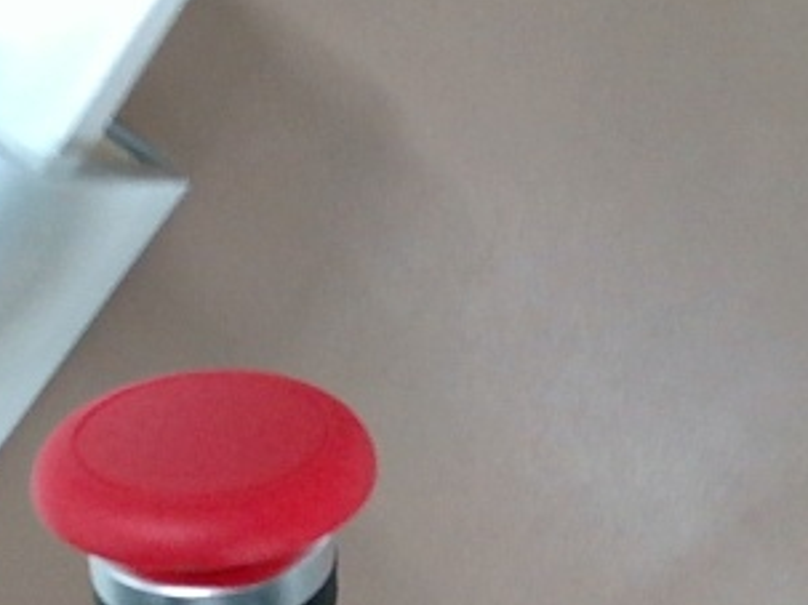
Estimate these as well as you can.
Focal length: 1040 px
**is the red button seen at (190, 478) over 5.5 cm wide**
no

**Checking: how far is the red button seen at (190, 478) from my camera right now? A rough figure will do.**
11 cm from the camera.

